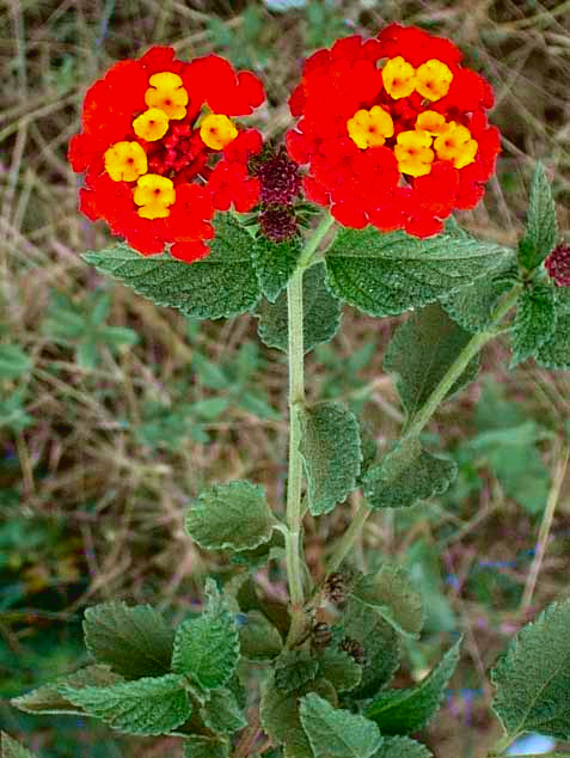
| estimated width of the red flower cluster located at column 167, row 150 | 3.2 centimeters |
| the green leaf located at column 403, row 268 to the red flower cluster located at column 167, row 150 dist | 4.3 centimeters |
